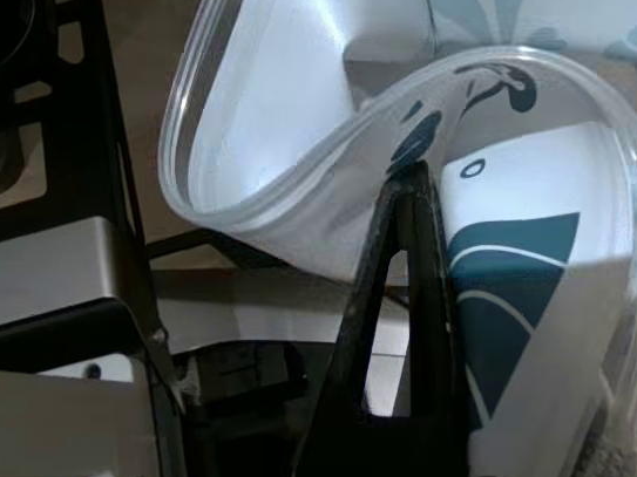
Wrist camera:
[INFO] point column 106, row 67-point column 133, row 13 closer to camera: Point column 106, row 67.
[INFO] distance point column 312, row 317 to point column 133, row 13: 77.1 centimeters.
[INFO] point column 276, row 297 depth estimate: 79.1 centimeters.
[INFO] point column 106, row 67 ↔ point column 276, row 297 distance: 33.9 centimeters.
